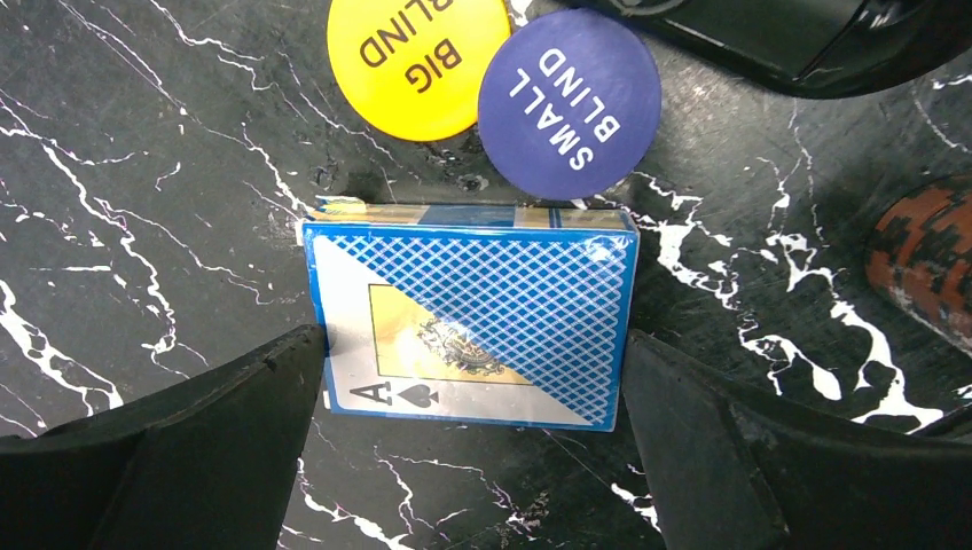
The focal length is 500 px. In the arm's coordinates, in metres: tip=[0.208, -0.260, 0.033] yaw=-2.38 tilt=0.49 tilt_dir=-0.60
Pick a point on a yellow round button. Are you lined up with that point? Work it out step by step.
Yellow round button: pixel (413, 48)
Going straight down, the gripper lands at: (469, 338)
Gap right in the picture ≈ -0.015 m
Gap up in the picture ≈ 0.080 m
Picture right, in the arm's axes = (cos(yaw), sin(yaw)) = (cos(-2.38), sin(-2.38)) = (-0.724, -0.690)
Picture up, in the arm's axes = (-sin(yaw), cos(yaw)) = (0.690, -0.724)
Move = gap right × picture right + gap up × picture up = -0.015 × (-0.724, -0.690) + 0.080 × (0.690, -0.724) = (0.066, -0.048) m
Goal = tip + move = (0.208, -0.260) + (0.066, -0.048) = (0.274, -0.308) m
Length of the move = √(0.066² + (-0.048)²) = 0.082 m
Lined up (within 0.02 m)? 0.082 ≥ 0.02, so no
